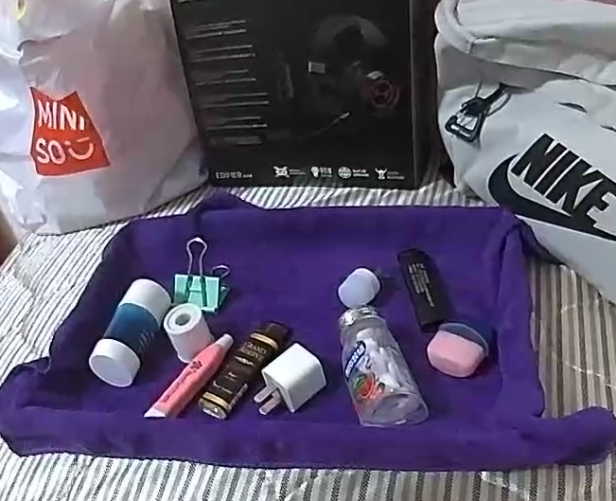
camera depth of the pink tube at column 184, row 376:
38.1 centimetres
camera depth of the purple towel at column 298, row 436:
30.3 centimetres
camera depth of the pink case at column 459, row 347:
34.5 centimetres
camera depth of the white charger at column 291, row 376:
34.3 centimetres
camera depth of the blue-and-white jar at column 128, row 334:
39.8 centimetres
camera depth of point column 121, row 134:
51.1 centimetres
